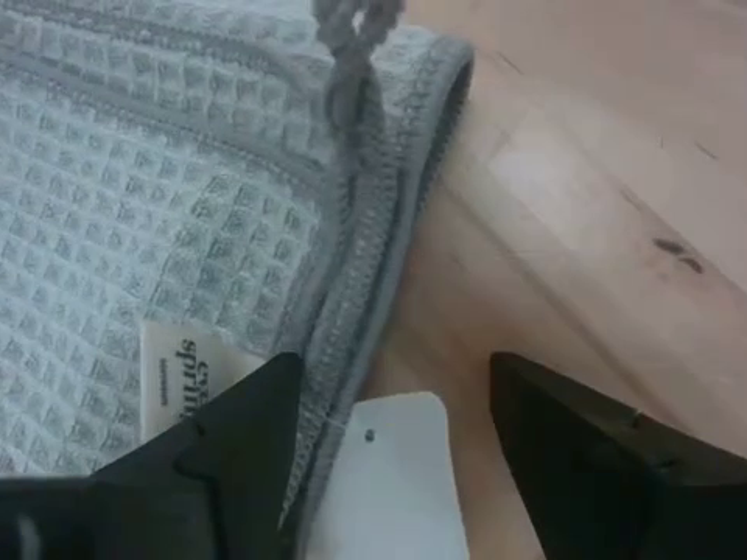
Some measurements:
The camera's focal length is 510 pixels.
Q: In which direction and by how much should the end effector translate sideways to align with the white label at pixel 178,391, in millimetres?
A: left: 45 millimetres
